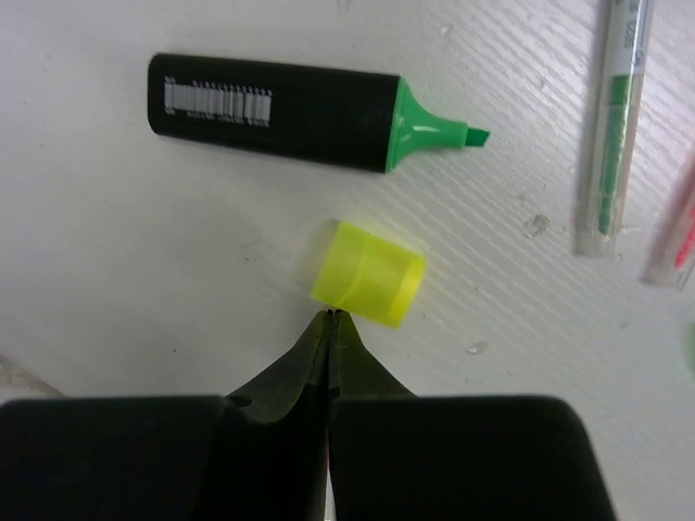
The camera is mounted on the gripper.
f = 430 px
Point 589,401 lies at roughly 153 mm from the camera.
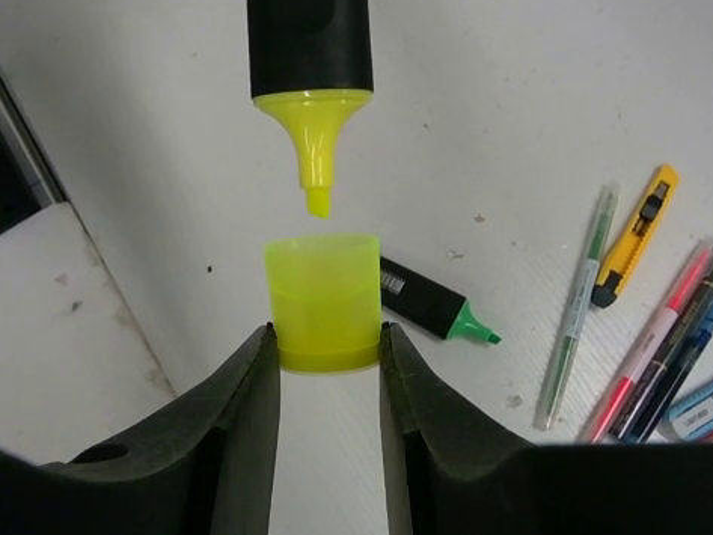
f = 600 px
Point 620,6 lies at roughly 398 mm from the camera.
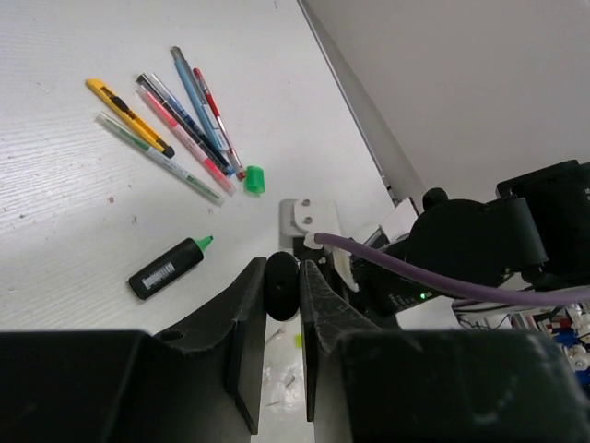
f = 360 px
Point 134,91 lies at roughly 381 mm from the camera.
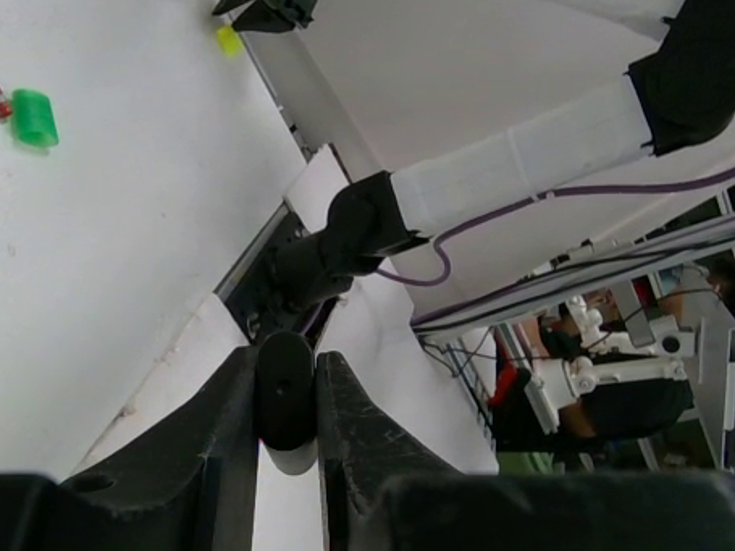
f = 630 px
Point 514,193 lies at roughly 504 mm from the camera.
